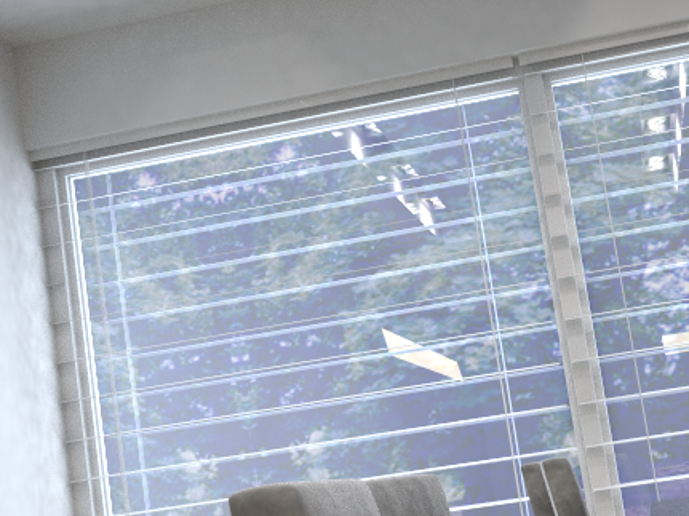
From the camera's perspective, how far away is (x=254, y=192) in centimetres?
502

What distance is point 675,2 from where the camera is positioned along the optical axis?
4.63 meters

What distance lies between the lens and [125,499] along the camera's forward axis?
16.3ft

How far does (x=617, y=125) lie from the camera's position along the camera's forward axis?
188 inches

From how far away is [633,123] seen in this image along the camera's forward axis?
188 inches

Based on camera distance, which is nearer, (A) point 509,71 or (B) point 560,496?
(B) point 560,496

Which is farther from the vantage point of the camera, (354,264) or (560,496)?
(354,264)

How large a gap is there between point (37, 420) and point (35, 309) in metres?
0.40

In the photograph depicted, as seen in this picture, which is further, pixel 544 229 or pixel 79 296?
pixel 79 296

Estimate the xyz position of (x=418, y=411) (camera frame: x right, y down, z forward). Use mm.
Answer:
(250, 522, 4793)

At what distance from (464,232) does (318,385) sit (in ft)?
2.39

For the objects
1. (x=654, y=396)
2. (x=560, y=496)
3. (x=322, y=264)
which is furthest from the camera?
(x=322, y=264)

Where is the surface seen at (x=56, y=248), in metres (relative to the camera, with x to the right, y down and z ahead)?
(-1.03, -0.03, 5.07)

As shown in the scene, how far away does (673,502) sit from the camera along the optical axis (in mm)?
3011

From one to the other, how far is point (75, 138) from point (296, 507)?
436cm

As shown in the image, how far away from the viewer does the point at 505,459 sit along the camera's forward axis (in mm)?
4591

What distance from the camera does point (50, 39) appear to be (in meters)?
5.08

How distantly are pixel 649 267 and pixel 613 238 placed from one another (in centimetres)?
16

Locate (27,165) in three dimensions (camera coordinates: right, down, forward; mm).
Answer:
(-1127, -330, 5061)

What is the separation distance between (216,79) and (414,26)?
71 centimetres

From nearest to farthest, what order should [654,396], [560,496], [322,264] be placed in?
[560,496] < [654,396] < [322,264]

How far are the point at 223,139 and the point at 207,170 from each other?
13 cm

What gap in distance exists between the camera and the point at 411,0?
482cm
